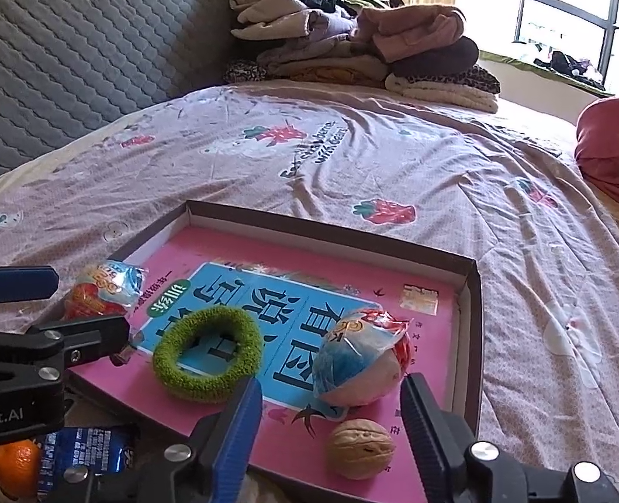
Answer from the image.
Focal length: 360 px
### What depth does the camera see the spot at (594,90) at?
74 inches

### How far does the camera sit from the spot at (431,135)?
26 inches

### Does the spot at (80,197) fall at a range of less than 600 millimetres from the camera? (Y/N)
Y

